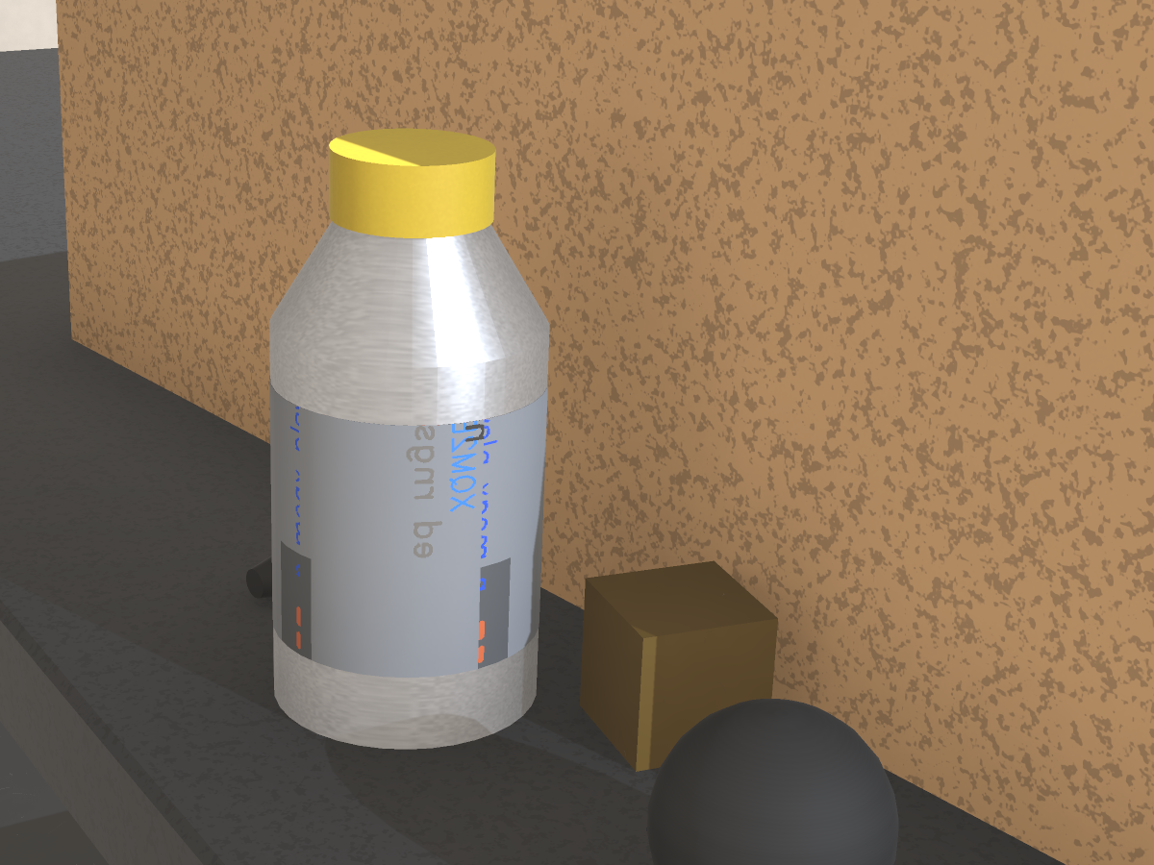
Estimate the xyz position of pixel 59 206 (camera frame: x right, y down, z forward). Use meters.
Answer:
(-0.184, -0.081, 0.752)

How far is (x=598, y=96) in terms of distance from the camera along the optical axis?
418 mm

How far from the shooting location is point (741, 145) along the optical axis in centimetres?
39.1

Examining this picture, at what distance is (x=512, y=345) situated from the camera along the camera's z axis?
1.239 ft

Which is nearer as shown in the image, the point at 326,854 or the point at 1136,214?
the point at 1136,214

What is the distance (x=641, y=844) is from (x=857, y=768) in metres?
0.057

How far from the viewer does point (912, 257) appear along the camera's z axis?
365mm

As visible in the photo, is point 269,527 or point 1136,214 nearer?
point 1136,214

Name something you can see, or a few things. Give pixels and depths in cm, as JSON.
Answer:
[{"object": "cube", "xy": [670, 654], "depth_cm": 38.5}]

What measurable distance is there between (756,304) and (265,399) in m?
0.182

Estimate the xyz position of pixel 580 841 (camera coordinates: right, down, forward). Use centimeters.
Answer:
(0.1, 7.1, 36.7)

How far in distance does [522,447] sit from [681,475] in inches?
1.87

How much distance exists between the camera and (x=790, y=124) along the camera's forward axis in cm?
38.0

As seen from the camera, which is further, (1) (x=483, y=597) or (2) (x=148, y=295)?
(2) (x=148, y=295)

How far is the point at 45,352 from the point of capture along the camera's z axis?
1.973 ft

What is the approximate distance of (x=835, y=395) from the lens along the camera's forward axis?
38.5 cm

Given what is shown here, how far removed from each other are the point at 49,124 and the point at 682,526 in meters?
0.529

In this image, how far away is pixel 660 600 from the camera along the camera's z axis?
1.301 ft
